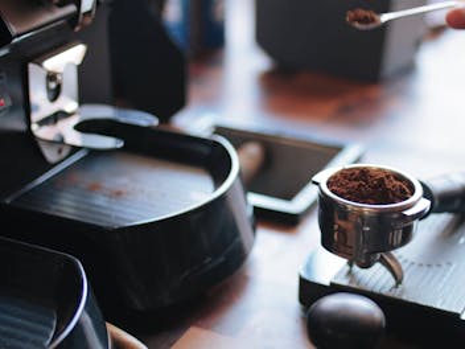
Lengthwise, the coffee grounds mound at [370, 185] comes in at around 5.8 cm.
The camera is separated from the machine drip tray at [119, 191] by 97.2 cm.
From the lens, the coffee grounds mound at [370, 185] is about 86.9 cm away.
